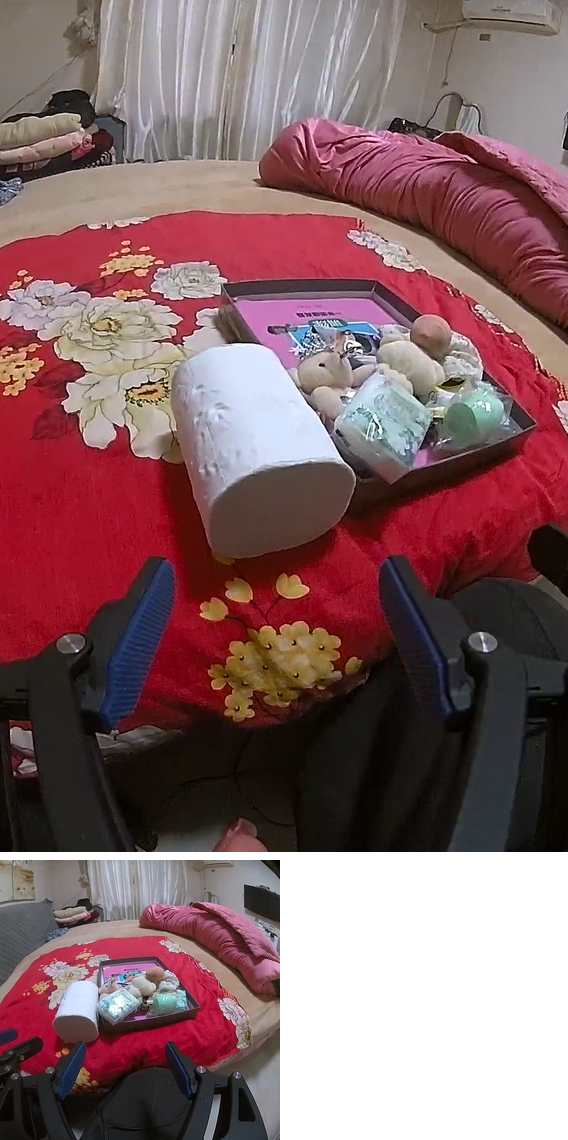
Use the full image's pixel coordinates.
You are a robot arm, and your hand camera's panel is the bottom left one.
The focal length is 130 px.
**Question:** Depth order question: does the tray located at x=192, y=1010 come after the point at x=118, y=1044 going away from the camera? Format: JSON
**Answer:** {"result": true}

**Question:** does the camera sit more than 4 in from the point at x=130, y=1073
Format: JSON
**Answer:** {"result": true}

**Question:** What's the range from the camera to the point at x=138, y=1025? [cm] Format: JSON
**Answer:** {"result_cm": 27}

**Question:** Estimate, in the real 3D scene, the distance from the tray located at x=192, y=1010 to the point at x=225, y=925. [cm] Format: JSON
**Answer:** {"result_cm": 64}

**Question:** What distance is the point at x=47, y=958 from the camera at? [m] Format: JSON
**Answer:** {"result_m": 0.62}

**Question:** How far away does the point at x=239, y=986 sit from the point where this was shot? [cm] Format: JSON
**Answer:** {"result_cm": 44}

